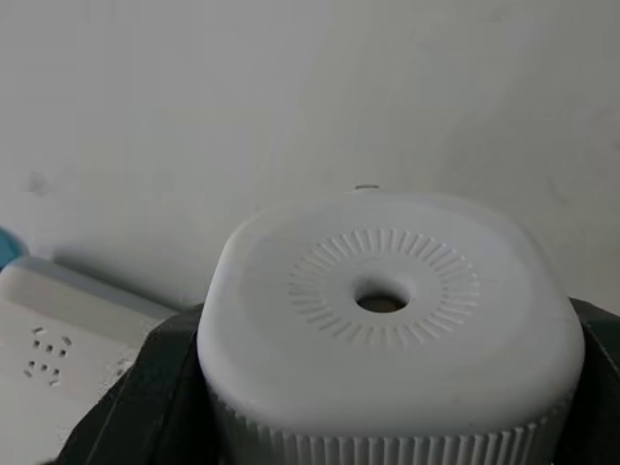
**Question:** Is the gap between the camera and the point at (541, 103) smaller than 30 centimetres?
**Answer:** yes

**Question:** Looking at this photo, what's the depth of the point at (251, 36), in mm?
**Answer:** The point at (251, 36) has a depth from the camera of 163 millimetres.

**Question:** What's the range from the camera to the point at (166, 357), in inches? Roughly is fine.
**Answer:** In this image, the depth of the point at (166, 357) is roughly 3 inches.

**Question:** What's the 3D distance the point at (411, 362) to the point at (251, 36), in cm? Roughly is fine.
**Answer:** Measured point to point, the point at (411, 362) and the point at (251, 36) are 13 centimetres apart.

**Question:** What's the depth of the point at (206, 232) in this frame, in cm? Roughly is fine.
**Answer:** The point at (206, 232) has a depth from the camera of 23 centimetres.

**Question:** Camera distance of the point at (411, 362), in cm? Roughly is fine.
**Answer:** The range from the camera to the point at (411, 362) is 7 centimetres.

